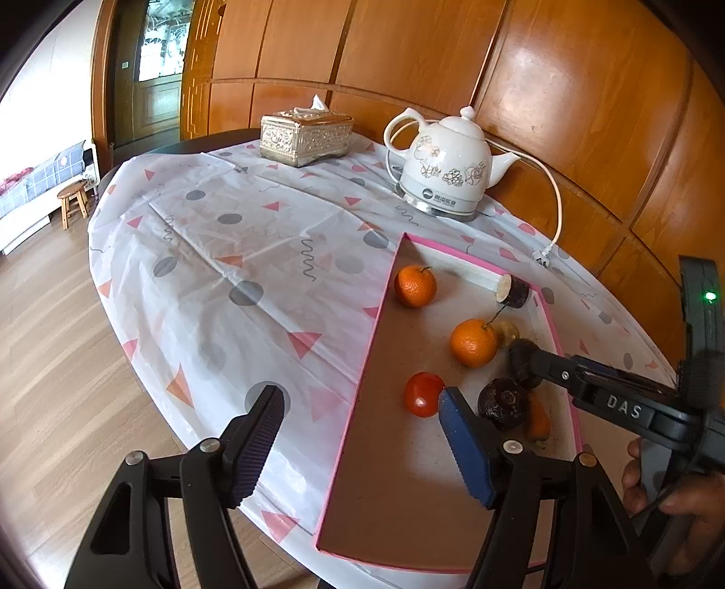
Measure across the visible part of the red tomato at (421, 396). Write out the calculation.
Real size ≈ 2.9 cm
Opposite edges: (416, 415), (428, 372)
Size in pixels = √((428 − 416)² + (415 − 372)²) = 45 px
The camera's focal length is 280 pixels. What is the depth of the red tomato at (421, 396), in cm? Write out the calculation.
Distance from the camera = focal length × real size ÷ size in pixels = 280 × 2.9 ÷ 45 = 18.0 cm
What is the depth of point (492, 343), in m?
0.203
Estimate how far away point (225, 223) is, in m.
0.293
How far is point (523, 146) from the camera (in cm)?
39.3
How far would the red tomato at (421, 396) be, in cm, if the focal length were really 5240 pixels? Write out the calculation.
Distance from the camera = focal length × real size ÷ size in pixels = 5240 × 2.9 ÷ 45 = 337.7 cm
